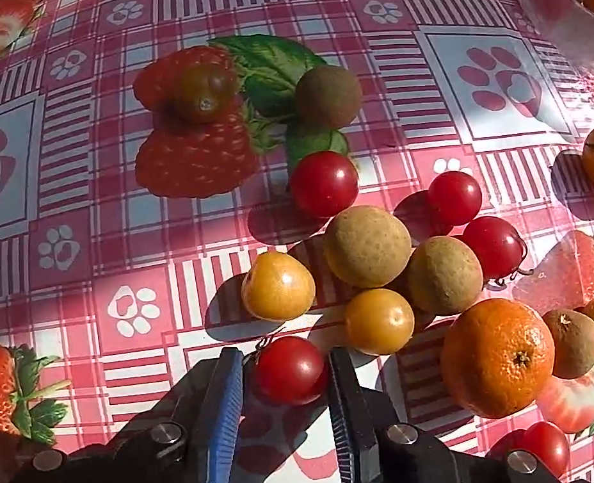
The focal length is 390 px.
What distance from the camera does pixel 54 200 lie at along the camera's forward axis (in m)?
0.139

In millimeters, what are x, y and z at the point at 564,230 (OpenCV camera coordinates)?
(117, -6, 144)

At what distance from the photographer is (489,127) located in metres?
0.156

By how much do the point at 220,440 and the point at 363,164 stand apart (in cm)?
11.0

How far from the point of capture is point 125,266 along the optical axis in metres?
0.134

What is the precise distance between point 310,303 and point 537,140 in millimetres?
131

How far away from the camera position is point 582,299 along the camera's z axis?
0.447 ft

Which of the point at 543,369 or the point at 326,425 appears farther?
the point at 326,425

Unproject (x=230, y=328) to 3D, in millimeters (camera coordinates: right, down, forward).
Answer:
(-22, 29, 130)

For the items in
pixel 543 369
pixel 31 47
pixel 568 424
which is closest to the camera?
pixel 543 369

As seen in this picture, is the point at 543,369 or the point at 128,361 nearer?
the point at 543,369

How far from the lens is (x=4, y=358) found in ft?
0.400

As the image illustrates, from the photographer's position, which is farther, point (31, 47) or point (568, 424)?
point (31, 47)

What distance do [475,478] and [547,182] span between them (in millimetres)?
135

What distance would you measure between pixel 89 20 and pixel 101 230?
0.124 metres

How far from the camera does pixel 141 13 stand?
16.8 cm

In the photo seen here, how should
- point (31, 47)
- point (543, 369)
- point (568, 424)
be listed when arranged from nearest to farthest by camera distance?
point (543, 369)
point (568, 424)
point (31, 47)

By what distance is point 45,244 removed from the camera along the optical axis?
5.28 inches

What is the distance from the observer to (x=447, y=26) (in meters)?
0.172

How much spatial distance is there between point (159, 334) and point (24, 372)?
0.203ft

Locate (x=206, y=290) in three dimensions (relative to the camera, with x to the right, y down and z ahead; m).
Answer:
(-0.031, 0.017, 0.133)

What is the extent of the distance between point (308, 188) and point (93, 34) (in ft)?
0.474

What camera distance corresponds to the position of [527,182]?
0.150m
